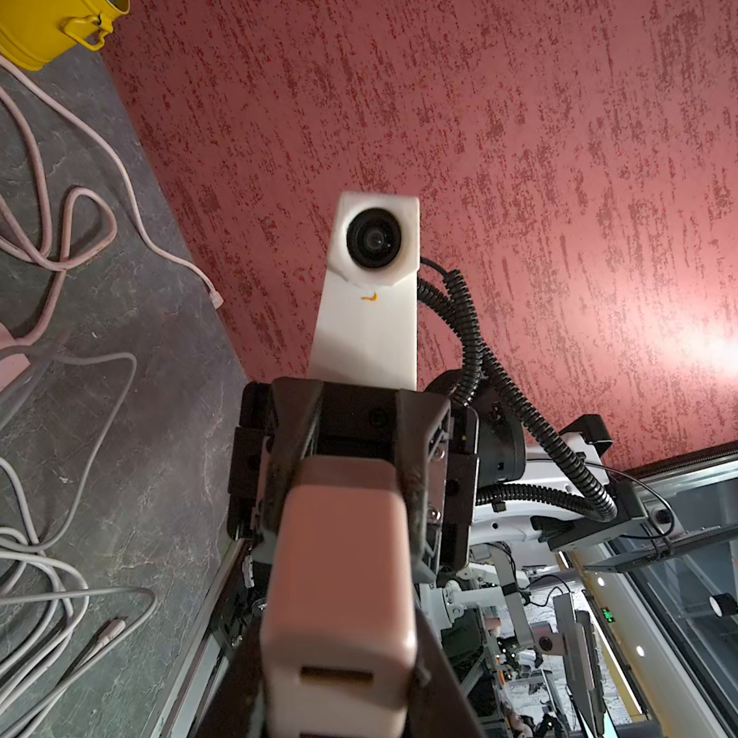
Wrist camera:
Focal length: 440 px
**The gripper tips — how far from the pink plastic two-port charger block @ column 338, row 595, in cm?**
roughly 2.9 centimeters

